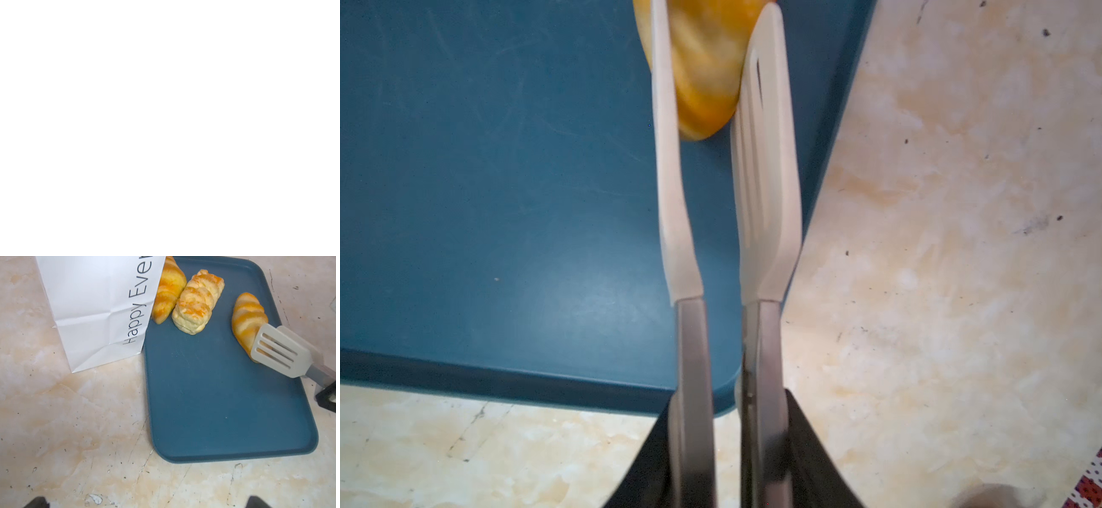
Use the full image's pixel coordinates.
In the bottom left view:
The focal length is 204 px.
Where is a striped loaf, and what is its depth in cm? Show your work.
Pixel: (247, 318)
Endpoints: (237, 340), (258, 300)
Size in the image = √((258 − 237)² + (340 − 300)²) = 45 px
Real size ≈ 7.9 cm
Distance = focal length × real size ÷ size in the image = 204 × 7.9 ÷ 45 = 35.8 cm
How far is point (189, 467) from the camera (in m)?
0.283
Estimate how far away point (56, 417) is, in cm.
27.7
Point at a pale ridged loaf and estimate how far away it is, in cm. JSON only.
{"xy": [196, 303], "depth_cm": 32.2}
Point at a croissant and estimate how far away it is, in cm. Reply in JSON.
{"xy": [166, 288], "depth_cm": 33.0}
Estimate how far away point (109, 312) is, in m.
0.218
